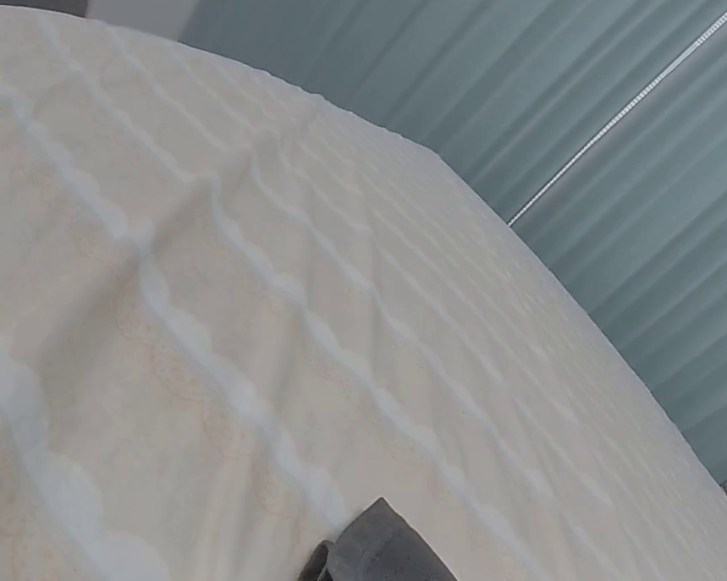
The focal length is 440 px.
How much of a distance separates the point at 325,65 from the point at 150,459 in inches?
71.16

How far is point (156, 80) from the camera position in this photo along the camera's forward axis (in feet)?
1.225

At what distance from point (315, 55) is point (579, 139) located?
39.63 inches

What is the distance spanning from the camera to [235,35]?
5.969 ft

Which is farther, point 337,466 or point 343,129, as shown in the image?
point 343,129

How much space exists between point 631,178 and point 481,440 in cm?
138.7

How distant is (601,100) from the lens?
130.6cm

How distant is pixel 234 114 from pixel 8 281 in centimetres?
32.9

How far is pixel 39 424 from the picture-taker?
0.344 feet

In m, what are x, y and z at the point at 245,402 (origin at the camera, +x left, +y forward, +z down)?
(0.046, 0.163, 0.042)

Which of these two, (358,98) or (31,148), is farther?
(358,98)

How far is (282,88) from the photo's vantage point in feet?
2.122

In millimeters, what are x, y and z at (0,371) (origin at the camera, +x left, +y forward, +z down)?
(108, 108, 17)

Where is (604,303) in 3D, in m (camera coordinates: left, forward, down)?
(-0.809, 1.389, 0.008)

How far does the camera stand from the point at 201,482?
0.125 meters

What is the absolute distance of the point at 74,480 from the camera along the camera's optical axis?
101 mm

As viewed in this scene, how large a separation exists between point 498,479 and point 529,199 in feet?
4.478

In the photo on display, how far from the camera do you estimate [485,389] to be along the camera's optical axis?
313mm

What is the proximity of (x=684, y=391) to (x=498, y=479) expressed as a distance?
1.517 m

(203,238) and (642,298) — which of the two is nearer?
(203,238)

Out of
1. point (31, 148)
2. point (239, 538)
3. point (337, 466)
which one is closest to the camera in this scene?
point (239, 538)

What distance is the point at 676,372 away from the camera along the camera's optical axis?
131.5cm

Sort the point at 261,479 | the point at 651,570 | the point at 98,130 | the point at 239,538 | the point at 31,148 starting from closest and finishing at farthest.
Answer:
the point at 239,538, the point at 261,479, the point at 31,148, the point at 98,130, the point at 651,570
